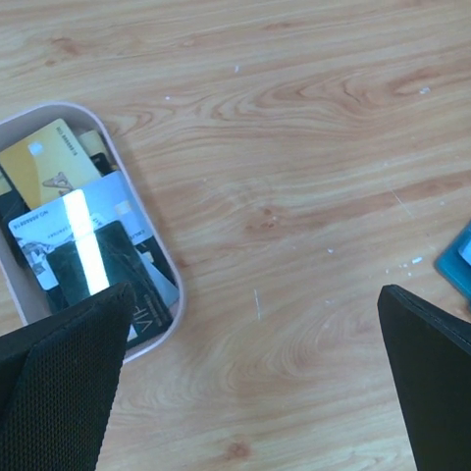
The true width of the yellow credit card @ x=46, y=164 is 54mm.
